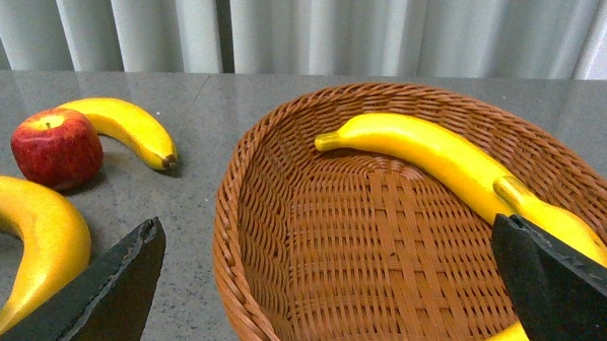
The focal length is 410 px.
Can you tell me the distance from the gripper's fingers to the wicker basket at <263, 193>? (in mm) Around 211mm
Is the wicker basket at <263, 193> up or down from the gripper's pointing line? Down
